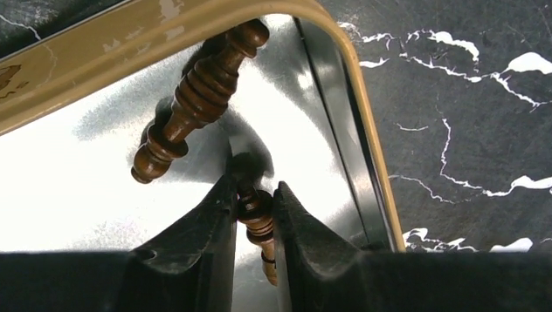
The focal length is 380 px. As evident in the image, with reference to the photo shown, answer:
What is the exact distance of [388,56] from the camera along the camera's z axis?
0.468 feet

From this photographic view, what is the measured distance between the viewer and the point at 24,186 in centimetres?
13.6

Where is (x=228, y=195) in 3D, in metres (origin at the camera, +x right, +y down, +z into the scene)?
(-0.015, 0.013, 0.122)

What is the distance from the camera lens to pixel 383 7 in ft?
0.43

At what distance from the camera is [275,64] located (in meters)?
0.13

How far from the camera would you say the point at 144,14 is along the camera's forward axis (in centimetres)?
9.2

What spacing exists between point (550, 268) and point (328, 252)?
0.05 metres

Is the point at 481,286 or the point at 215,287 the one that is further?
the point at 215,287

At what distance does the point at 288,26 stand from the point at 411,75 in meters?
0.06

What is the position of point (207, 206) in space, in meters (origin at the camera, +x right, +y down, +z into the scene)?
(-0.020, 0.015, 0.110)

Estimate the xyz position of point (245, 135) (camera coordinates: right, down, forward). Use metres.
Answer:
(-0.012, -0.008, 0.145)

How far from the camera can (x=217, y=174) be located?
153 millimetres

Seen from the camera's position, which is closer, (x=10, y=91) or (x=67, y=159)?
(x=10, y=91)

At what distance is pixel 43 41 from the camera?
0.358 ft

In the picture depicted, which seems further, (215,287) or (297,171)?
(297,171)

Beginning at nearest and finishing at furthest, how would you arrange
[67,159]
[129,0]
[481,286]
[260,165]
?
[481,286], [129,0], [67,159], [260,165]

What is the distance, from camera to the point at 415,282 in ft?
0.11

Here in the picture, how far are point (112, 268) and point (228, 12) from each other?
51mm

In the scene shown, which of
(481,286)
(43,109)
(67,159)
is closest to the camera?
(481,286)

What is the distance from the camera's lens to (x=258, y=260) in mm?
186

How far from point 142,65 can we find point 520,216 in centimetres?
22.8

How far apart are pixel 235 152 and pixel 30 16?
81mm

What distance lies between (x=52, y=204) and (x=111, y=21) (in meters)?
0.08
